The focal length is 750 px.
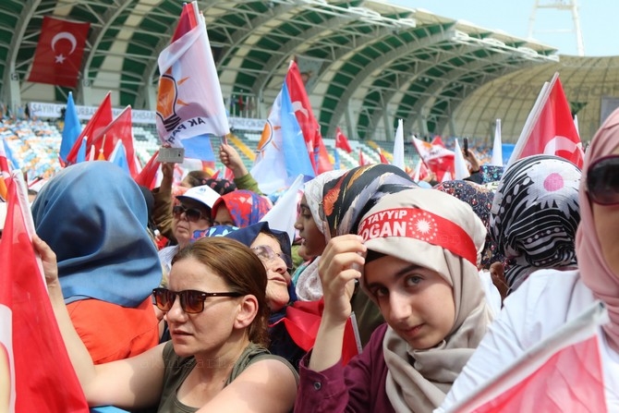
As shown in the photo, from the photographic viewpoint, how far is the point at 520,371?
0.85 metres

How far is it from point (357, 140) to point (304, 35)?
764cm

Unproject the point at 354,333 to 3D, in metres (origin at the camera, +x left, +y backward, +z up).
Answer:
(-0.11, -1.91, -0.32)

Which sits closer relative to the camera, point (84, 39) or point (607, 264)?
point (607, 264)

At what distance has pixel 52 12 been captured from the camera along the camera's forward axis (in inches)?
898

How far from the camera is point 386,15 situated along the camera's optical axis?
84.7 ft

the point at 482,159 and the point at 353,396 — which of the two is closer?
the point at 353,396

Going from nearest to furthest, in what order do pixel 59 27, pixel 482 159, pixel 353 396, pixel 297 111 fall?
pixel 353 396, pixel 297 111, pixel 59 27, pixel 482 159

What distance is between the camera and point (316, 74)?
30.6m

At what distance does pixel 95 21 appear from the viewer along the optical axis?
23.9 metres

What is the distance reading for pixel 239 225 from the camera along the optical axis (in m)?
3.57

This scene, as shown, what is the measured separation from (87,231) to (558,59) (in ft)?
110

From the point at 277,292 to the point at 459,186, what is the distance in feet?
2.38

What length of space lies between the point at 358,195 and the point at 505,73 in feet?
114

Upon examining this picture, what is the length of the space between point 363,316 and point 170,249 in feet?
6.09

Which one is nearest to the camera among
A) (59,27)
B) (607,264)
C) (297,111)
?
(607,264)

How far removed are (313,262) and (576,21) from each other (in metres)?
50.5

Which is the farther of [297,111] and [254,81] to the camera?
[254,81]

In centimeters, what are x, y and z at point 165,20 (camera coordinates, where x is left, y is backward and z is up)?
(470, -2462, 608)

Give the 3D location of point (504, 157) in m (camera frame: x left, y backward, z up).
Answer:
(-5.70, -21.95, 1.43)

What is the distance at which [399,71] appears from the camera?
1336 inches

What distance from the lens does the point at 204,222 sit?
12.3ft

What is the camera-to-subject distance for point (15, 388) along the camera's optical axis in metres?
1.65
